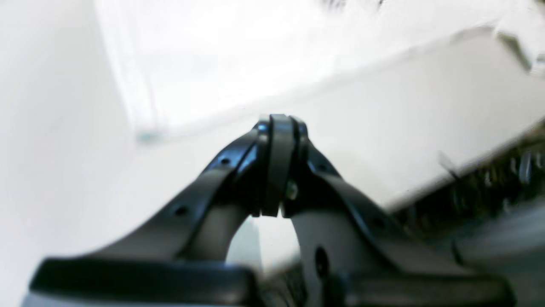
The surface at 296,48 appears at a camera distance of 0.27 meters.
The surface at 469,109 appears at a camera distance of 0.27 meters.
The surface at 312,56 appears at a camera distance of 0.27 meters.
The surface at 287,46 appears at a camera distance of 0.26 meters.
The surface at 98,135 appears at a camera distance of 0.20 meters.
The surface at 211,173 appears at a camera distance of 0.08 meters.
